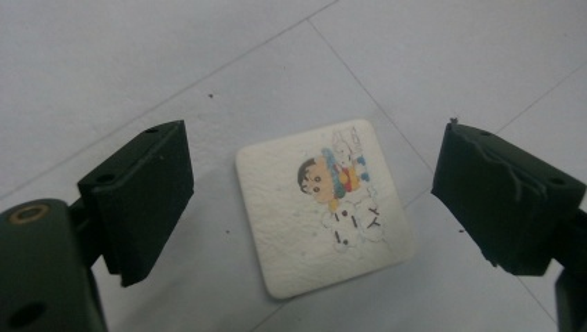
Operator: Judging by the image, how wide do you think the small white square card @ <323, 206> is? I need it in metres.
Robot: approx. 0.059m
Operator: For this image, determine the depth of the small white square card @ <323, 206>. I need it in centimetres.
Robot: approx. 11.7cm
